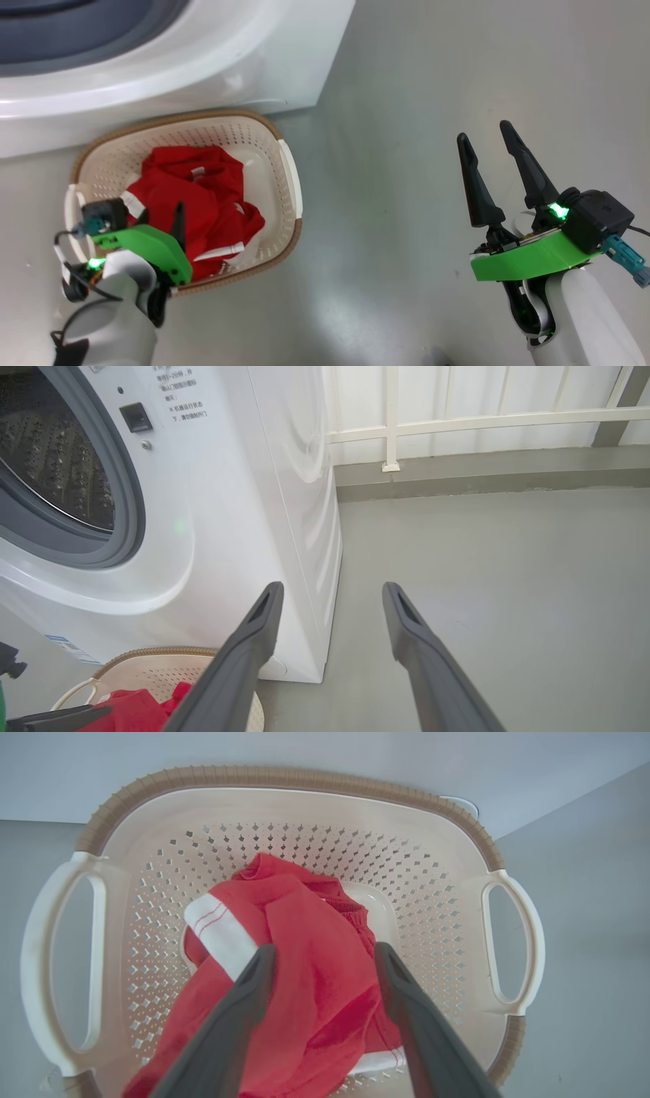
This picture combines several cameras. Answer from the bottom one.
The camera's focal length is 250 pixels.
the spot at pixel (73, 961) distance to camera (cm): 24.3
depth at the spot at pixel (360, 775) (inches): 8.3
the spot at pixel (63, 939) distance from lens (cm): 24.2
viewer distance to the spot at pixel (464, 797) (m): 0.254
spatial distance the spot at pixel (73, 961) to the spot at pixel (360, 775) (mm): 338
